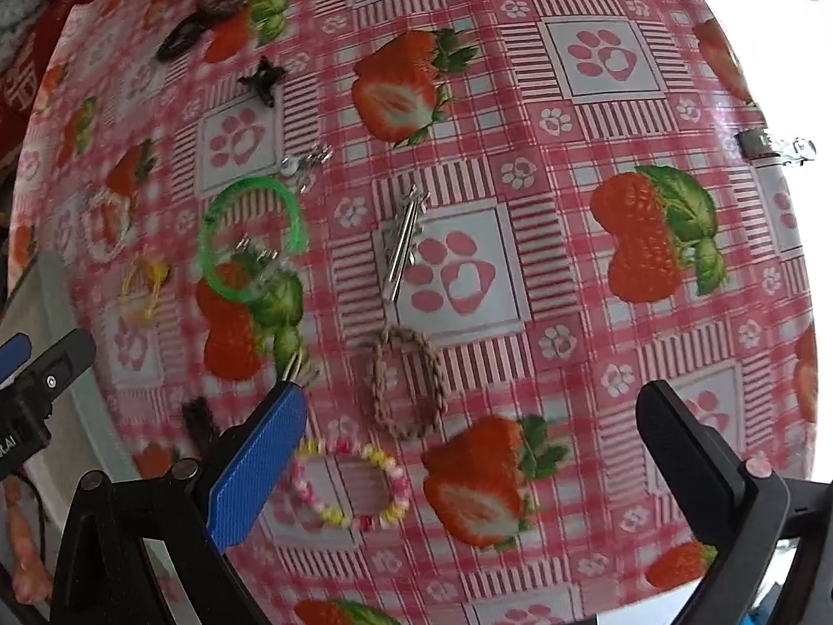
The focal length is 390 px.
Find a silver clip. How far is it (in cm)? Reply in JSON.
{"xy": [400, 251], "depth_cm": 20.8}
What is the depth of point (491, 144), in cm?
21.7
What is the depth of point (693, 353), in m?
0.20
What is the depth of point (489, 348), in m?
0.21
